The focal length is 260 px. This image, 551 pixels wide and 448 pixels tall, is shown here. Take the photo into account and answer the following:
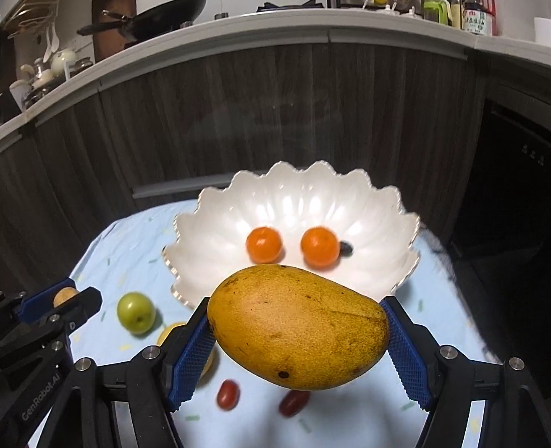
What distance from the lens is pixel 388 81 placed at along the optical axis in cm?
49.0

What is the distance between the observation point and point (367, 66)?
47.5cm

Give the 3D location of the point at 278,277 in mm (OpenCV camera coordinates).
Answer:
(1, 20, 98)

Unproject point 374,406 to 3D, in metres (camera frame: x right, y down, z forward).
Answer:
(0.081, 0.156, 0.169)

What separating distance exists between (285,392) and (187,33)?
24.95 inches

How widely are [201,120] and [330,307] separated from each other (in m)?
0.595

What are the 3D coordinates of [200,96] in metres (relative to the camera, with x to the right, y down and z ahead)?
(-0.180, -0.295, 0.537)

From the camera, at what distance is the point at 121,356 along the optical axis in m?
0.231

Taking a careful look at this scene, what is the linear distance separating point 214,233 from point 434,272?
28.7 centimetres

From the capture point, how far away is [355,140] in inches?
23.26

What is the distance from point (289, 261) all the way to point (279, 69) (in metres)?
0.424

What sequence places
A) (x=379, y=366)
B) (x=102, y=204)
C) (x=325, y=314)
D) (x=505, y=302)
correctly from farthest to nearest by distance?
1. (x=102, y=204)
2. (x=505, y=302)
3. (x=379, y=366)
4. (x=325, y=314)

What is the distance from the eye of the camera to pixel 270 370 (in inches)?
3.20

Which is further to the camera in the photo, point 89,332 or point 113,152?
point 113,152

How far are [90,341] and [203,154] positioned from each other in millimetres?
506

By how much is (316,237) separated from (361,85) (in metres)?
0.420

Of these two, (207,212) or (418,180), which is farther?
(418,180)

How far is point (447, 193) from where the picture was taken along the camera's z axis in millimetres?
659

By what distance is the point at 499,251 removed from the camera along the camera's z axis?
47.0cm

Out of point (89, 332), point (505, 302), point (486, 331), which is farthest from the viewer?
point (486, 331)

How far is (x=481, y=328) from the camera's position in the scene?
1.718 feet

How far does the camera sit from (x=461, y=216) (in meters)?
0.641

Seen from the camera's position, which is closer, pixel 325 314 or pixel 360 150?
pixel 325 314
